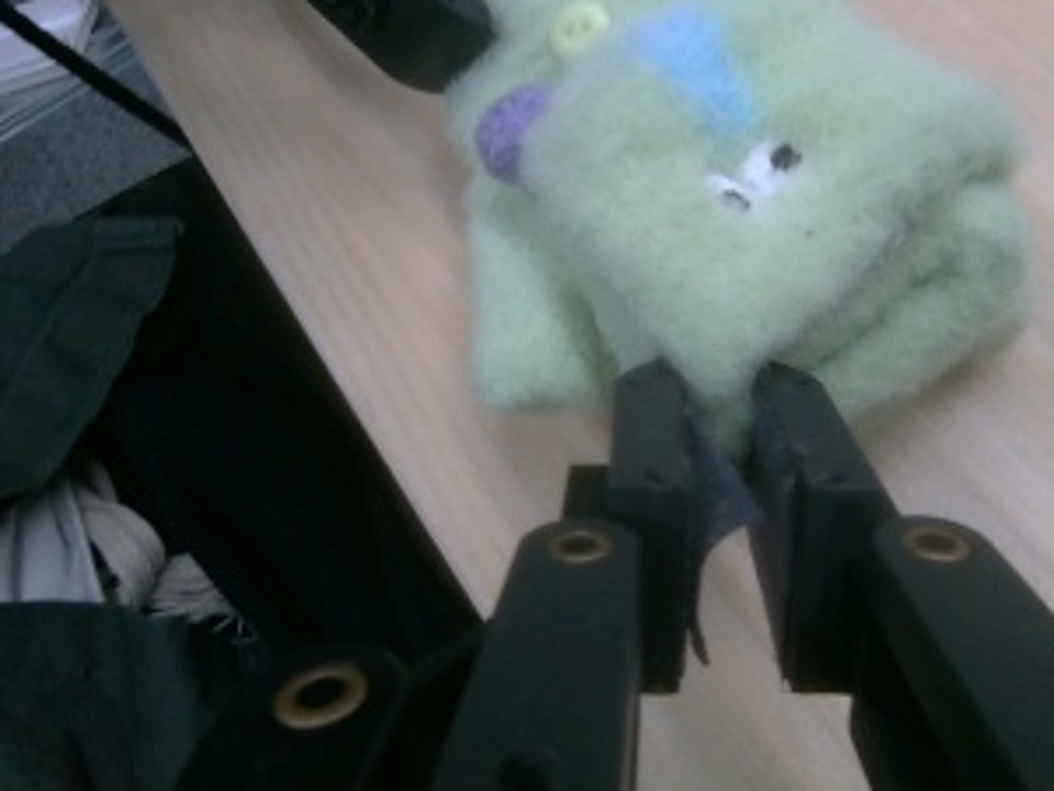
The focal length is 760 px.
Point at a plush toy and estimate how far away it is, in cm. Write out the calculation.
Location: (740, 204)
Opposite edges: (470, 199), (1013, 199)
Size in pixels = 1013 - 470 = 543 px
True size ~ 8.3 cm
Distance = focal length * true size / size in pixels = 760 * 8.3 / 543 = 11.6 cm
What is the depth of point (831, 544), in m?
0.073
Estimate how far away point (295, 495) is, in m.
0.233
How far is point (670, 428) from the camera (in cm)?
8.1
